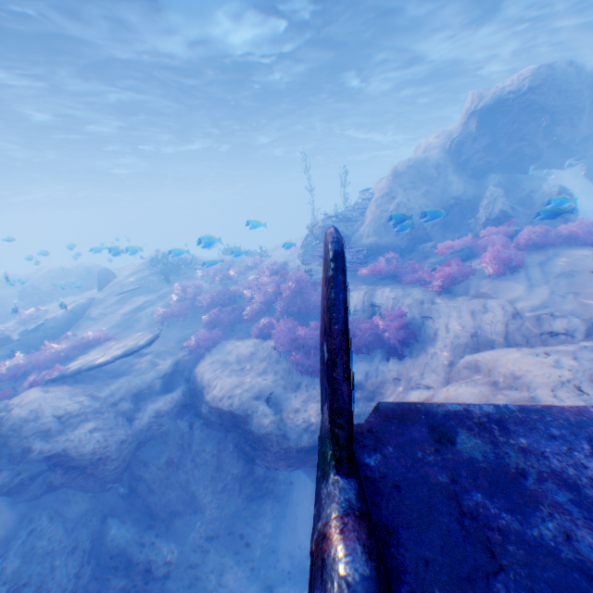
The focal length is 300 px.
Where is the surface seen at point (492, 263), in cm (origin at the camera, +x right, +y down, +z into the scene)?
(551, -93, 834)

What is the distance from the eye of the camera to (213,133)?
26328 millimetres

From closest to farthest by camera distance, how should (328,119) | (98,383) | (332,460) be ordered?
(332,460) < (98,383) < (328,119)

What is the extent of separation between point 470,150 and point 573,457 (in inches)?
612

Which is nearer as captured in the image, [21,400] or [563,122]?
[21,400]

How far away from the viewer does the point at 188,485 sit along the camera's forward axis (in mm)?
8805

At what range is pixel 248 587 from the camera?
1070 centimetres

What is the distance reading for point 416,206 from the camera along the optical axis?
13031mm

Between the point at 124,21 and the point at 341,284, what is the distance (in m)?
16.8

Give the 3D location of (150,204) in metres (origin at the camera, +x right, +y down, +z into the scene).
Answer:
(-31.47, -19.88, 63.94)

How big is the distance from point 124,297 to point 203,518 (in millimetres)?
10868

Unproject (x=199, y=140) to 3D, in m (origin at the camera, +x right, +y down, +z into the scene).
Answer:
(-9.00, -14.51, 27.55)

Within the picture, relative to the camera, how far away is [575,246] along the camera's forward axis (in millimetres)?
9141

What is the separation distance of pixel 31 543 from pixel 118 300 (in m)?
10.3

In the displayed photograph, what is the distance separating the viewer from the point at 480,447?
6.51 feet

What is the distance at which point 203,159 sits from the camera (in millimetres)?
34312

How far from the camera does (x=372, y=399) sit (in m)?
7.75

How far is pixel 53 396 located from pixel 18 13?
14099mm

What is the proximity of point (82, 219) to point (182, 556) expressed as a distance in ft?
283

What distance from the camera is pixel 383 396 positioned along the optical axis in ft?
25.3

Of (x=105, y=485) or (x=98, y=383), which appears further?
(x=98, y=383)

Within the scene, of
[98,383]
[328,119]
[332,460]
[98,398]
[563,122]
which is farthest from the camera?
[328,119]

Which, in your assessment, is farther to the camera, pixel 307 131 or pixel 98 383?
pixel 307 131
